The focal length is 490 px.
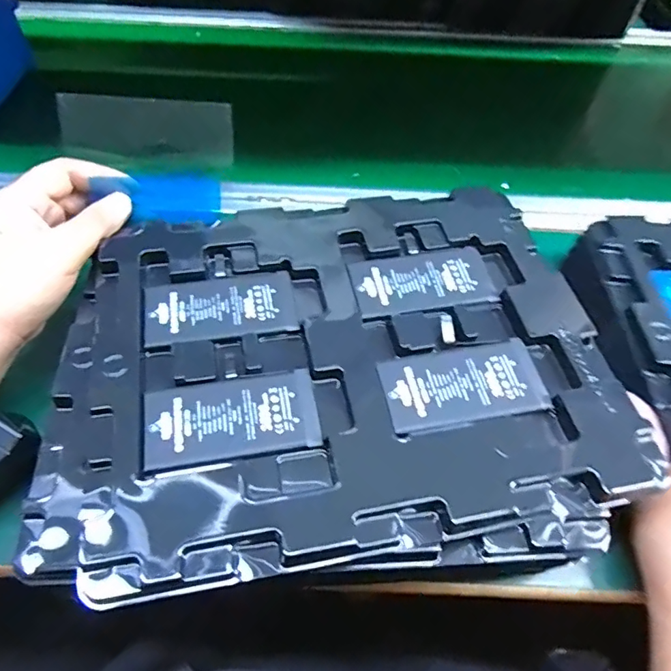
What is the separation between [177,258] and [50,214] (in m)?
0.084

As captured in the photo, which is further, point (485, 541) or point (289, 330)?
point (289, 330)

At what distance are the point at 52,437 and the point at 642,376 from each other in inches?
13.91

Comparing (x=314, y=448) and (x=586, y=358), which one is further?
(x=586, y=358)

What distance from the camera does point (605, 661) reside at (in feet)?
0.884

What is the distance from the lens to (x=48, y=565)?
20.1 cm

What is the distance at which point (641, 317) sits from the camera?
1.087 feet

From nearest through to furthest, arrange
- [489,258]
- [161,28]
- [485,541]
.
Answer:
[485,541] → [489,258] → [161,28]

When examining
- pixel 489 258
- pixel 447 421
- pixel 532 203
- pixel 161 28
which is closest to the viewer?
pixel 447 421

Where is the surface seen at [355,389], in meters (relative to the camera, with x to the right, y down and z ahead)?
(0.010, 0.029, 0.258)

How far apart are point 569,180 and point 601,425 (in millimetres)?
347

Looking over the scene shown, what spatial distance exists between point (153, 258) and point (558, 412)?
0.249m

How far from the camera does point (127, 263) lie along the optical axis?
29.5 cm

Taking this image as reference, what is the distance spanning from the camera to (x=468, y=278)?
1.012ft

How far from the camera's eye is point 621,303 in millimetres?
348

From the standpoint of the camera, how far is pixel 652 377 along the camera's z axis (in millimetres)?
317

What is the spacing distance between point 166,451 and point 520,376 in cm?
18.9

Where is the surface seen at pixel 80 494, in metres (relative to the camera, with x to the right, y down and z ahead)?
(-0.118, 0.074, 0.220)

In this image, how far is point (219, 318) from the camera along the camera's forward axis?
281 millimetres

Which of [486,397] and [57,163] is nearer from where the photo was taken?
[486,397]

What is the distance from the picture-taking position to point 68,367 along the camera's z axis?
0.852ft

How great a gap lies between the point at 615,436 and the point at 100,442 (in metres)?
0.254

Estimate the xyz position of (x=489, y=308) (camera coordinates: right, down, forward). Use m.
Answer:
(0.092, -0.015, 0.296)
